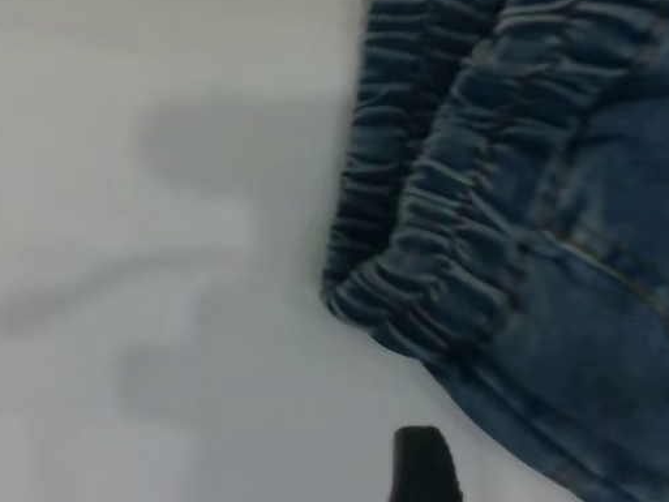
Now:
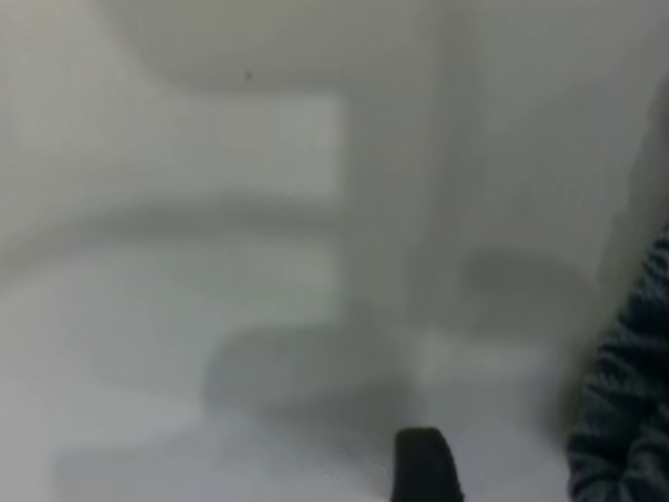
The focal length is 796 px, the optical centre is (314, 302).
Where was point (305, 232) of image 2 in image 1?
[179, 245]
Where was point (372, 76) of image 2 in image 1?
[202, 164]
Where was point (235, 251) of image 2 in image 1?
[144, 258]
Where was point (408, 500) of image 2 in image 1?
on the gripper
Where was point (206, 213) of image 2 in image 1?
[127, 240]
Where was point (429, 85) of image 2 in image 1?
[231, 166]
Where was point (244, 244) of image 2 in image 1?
[148, 254]
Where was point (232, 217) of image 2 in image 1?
[140, 241]
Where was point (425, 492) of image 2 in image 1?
on the gripper
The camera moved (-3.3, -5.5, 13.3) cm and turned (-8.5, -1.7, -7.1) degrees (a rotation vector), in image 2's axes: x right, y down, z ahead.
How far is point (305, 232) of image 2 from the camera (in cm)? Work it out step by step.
In image 1: (179, 245)
Lens distortion: small
With the camera's turn undone = (179, 245) rotated by (8.5, 1.7, 7.1) degrees = (216, 110)
Disparity in y = 110 − 232 = -122 px
Pixels from centre = 110 − 302 = -192 px
Depth = (focal length × move down − pixels from centre × move ahead) / disparity = (796 × (-5.5) − (-192) × 13.3) / (-122) = (-4378 − (-2553.6)) / (-122) = -1824.4 / (-122) = 15.0 cm
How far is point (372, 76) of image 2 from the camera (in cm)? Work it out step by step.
In image 1: (202, 164)
Lens distortion: small
With the camera's turn undone = (202, 164) rotated by (8.5, 1.7, 7.1) degrees = (248, 27)
Disparity in x = 248 − 372 = -124 px
Pixels from centre = 248 − 314 = -66 px
Depth = (focal length × move right − pixels from centre × move ahead) / disparity = (796 × (-3.3) − (-66) × 13.3) / (-124) = (-2626.8 − (-877.8)) / (-124) = -1749 / (-124) = 14.1 cm
